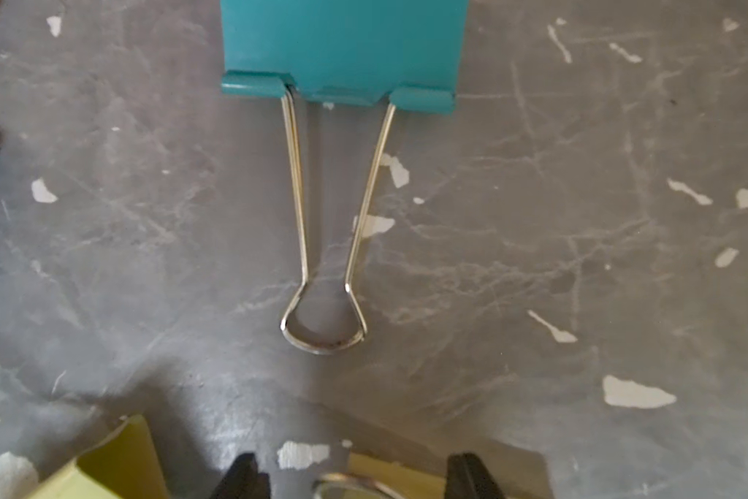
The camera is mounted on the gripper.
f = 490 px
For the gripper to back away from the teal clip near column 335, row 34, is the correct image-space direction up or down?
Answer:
down
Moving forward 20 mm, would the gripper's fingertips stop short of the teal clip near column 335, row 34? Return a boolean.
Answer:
true
